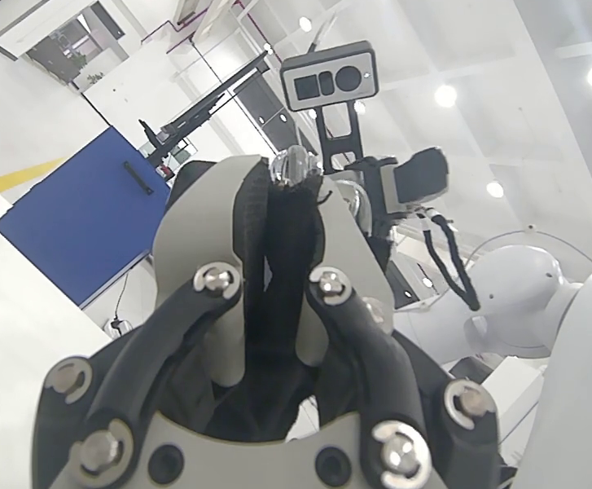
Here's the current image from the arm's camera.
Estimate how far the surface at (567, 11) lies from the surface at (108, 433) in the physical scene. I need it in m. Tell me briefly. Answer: About 3.75 m apart.
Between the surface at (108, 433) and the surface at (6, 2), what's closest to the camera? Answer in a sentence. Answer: The surface at (108, 433) is nearer the lens.
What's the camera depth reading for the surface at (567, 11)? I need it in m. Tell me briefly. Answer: About 2.73 m.
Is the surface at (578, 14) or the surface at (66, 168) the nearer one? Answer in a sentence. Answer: The surface at (66, 168) sits closer.
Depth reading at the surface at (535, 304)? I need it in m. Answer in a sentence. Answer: It's roughly 0.50 m from the lens.
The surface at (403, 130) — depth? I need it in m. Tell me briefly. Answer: 5.31 m.
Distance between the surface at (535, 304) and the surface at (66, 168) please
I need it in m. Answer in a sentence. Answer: They're about 1.33 m apart.
